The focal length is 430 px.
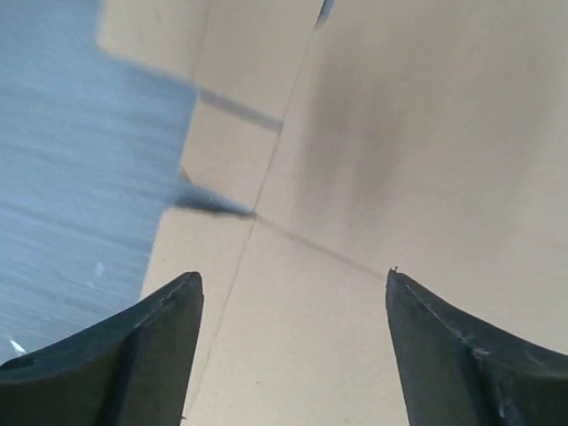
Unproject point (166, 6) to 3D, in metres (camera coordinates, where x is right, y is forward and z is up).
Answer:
(-0.071, 0.269, 0.126)

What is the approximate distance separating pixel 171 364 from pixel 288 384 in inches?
8.20

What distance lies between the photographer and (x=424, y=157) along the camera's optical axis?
242 millimetres

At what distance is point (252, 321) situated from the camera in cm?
29.9

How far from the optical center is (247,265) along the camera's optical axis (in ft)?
0.953

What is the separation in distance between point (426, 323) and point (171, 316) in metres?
0.064

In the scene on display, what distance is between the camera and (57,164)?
320 millimetres

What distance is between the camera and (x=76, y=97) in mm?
302

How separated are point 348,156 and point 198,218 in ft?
0.359

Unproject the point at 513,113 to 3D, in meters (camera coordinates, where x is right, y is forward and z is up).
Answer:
(0.120, 0.223, 0.052)

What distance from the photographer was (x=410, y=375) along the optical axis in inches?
4.56

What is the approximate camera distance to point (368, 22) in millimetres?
236

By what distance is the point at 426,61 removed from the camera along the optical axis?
0.758 feet

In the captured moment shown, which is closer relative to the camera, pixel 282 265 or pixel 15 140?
pixel 282 265

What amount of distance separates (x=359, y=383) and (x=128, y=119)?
9.27 inches

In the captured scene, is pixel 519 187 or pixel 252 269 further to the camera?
pixel 252 269

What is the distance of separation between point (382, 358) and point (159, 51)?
9.54 inches

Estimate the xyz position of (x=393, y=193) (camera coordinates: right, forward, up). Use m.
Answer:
(0.064, 0.251, 0.011)

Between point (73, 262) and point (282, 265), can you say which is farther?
point (73, 262)

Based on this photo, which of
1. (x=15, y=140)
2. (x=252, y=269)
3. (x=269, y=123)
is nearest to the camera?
(x=269, y=123)

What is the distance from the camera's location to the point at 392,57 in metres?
0.236

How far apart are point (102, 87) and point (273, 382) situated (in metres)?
0.235

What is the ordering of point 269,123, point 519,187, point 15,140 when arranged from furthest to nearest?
point 15,140 → point 269,123 → point 519,187
